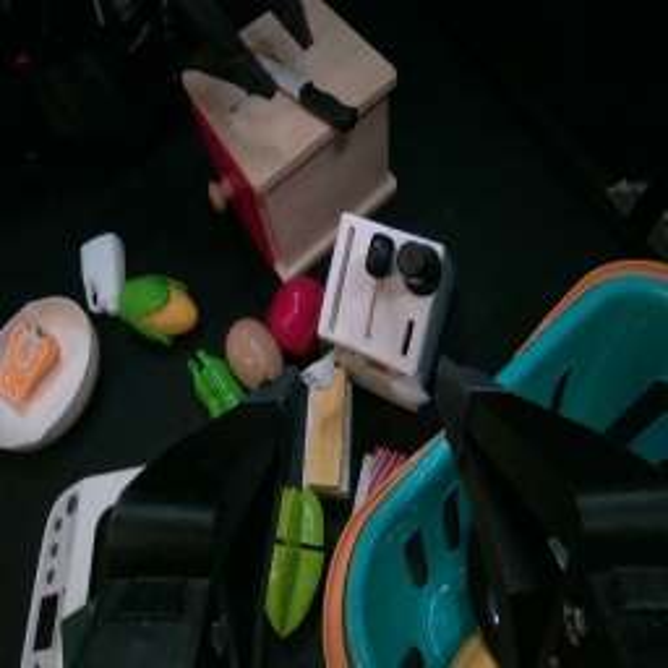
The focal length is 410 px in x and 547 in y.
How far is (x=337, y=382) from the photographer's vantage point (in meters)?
0.34

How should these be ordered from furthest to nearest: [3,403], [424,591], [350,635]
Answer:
[3,403]
[424,591]
[350,635]

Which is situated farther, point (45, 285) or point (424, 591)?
point (45, 285)

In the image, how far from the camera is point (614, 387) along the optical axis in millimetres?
262

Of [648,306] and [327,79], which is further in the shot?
[327,79]

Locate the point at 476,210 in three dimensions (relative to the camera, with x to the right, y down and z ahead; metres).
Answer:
(0.146, -0.095, 0.426)

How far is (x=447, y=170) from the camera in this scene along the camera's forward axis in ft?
1.48

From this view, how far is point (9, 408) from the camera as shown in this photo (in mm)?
401

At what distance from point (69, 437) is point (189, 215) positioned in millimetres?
215

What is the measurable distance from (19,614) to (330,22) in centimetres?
48.0

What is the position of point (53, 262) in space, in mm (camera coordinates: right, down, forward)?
(-329, -61, 472)

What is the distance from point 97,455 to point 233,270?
7.32 inches

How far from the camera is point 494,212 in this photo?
42.3cm

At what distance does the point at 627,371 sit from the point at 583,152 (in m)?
0.24

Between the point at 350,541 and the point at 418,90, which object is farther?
the point at 418,90

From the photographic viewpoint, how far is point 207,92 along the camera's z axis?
381 millimetres

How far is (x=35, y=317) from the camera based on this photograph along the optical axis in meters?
0.42

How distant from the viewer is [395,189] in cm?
44.5

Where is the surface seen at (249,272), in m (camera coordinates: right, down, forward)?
(-0.092, -0.047, 0.434)

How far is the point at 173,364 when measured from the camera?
0.41 m

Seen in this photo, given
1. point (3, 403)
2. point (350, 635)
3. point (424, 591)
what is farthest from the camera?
point (3, 403)

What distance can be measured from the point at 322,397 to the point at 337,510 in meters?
0.07

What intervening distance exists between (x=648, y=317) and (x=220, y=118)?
340 mm
